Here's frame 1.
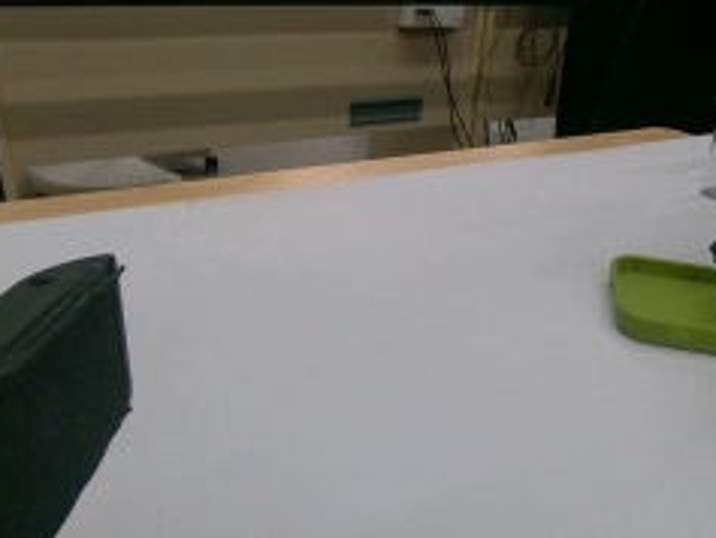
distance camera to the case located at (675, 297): 36 cm.
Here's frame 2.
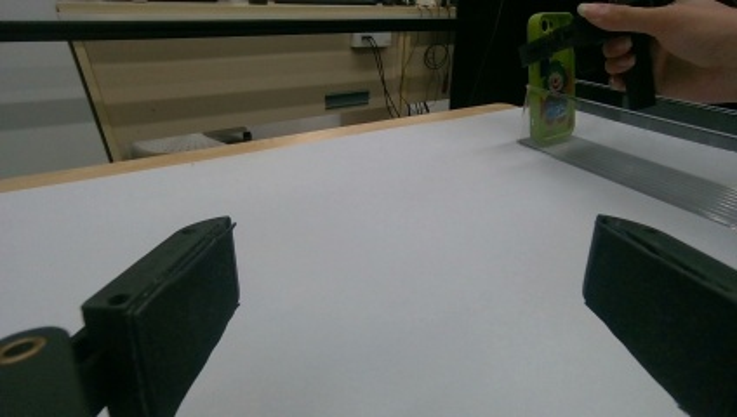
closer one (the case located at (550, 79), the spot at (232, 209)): The spot at (232, 209).
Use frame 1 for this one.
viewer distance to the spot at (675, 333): 31 cm.
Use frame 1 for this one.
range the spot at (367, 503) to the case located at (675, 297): 22 cm.
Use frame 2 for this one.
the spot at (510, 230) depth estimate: 31 cm.
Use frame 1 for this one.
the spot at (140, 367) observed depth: 29 cm.
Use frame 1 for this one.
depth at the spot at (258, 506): 22 cm.
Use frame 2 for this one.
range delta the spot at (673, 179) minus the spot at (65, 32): -47 cm.
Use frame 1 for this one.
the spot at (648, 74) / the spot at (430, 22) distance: 53 cm.
